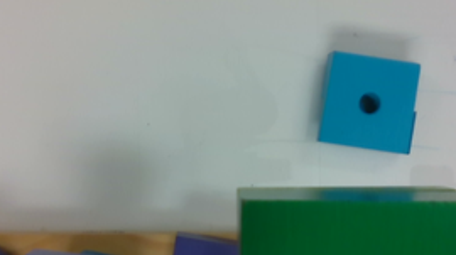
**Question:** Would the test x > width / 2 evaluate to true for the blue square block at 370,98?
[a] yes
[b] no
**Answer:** a

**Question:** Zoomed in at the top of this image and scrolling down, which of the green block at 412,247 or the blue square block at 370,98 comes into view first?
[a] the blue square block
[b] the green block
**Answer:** a

